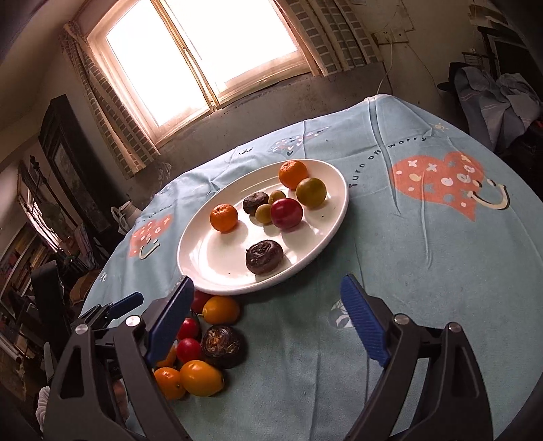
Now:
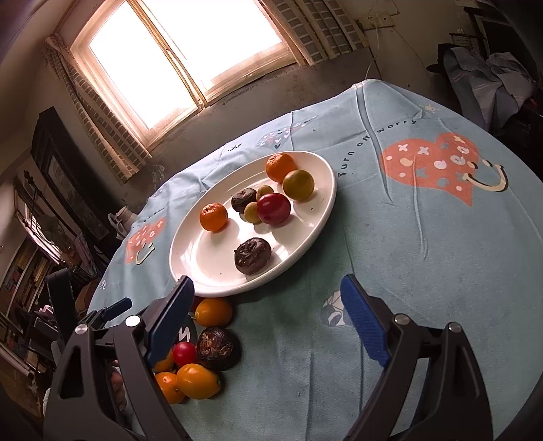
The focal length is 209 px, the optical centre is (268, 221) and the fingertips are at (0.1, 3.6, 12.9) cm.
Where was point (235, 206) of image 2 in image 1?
[246, 209]
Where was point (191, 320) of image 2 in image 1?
[196, 317]
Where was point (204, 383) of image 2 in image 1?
[208, 380]
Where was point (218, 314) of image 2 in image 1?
[225, 313]
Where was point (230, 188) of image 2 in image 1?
[241, 190]
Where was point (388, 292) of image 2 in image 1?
[395, 298]
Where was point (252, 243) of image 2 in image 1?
[266, 244]
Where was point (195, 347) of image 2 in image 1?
[201, 343]
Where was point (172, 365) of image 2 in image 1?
[173, 362]
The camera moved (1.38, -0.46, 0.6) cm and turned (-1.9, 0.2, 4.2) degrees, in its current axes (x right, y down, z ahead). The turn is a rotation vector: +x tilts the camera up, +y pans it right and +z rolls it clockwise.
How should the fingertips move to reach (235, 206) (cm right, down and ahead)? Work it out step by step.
In image 1: (246, 209)
Lens distortion: small
With the camera's turn undone = (246, 209) rotated by (1.9, -0.2, -4.2) degrees = (244, 204)
Disparity in x = 244 - 235 = 9 px, too small to triangulate
Depth ~ 30.7 cm
Right of the camera ~ -5.0 cm
Down from the camera ~ -2.2 cm
Offset = (right, down, depth) - fingertips = (-5.0, -2.2, 30.7) - (0.1, 3.6, 12.9) = (-5.1, -5.8, 17.8) cm
Would closing now pinch that exact spot? no
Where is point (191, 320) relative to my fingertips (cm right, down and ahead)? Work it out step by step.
In image 1: (196, 317)
Lens distortion: too large to triangulate
Depth ~ 22.2 cm
Right of the camera ~ -9.5 cm
Down from the camera ~ 12.0 cm
Offset = (right, down, depth) - fingertips = (-9.5, 12.0, 22.2) - (0.1, 3.6, 12.9) = (-9.6, 8.4, 9.3) cm
Would closing now pinch that exact spot? no
